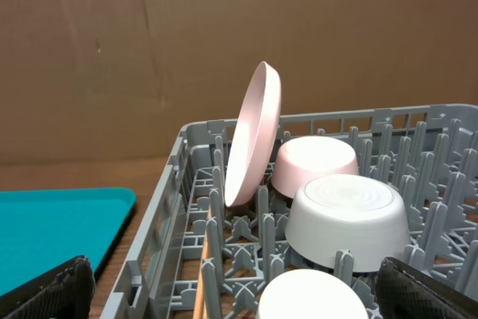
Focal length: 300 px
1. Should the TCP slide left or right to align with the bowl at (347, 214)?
right
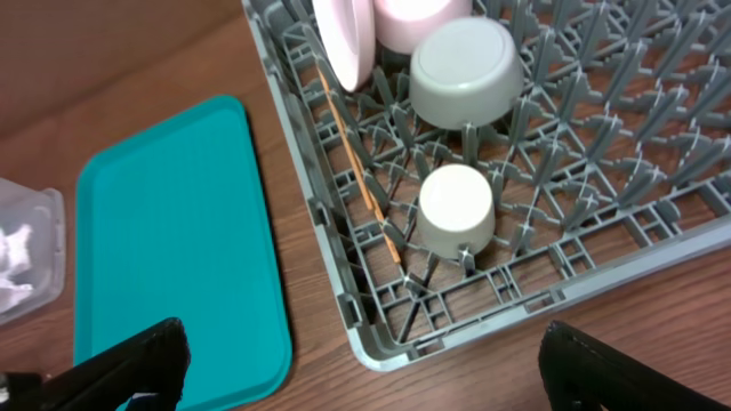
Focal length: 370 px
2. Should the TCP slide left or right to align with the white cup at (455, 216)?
right
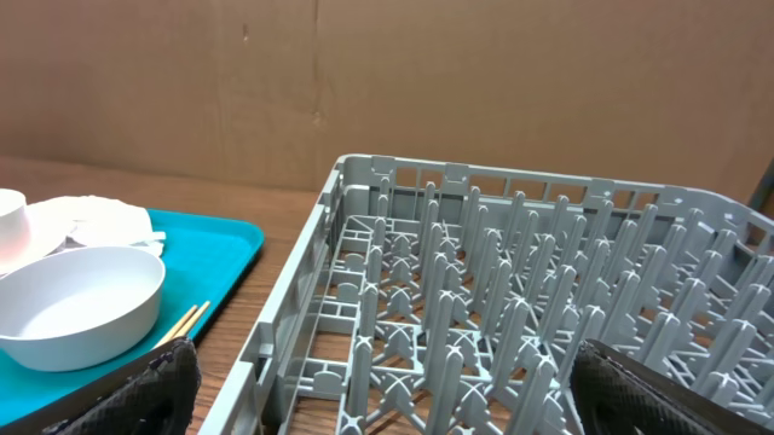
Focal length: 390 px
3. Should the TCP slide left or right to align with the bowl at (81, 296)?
left
